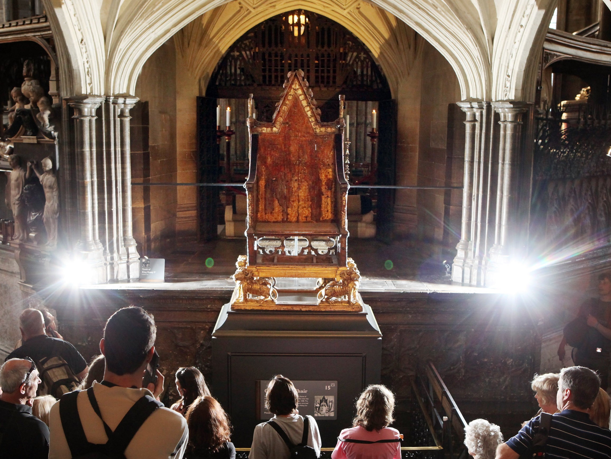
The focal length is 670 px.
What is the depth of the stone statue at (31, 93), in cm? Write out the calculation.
Edges: (23, 83), (37, 108)
Physical size ≈ 28.9 cm
Size in the image = √((37 - 23)² + (108 - 83)²) = 29 px
Depth = focal length × physical size / size in the image = 670 × 28.9 / 29 = 667.7 cm
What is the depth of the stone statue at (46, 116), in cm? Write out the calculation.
Edges: (42, 96), (47, 131)
Physical size ≈ 35.6 cm
Size in the image = √((47 - 42)² + (131 - 96)²) = 35 px
Depth = focal length × physical size / size in the image = 670 × 35.6 / 35 = 681.5 cm
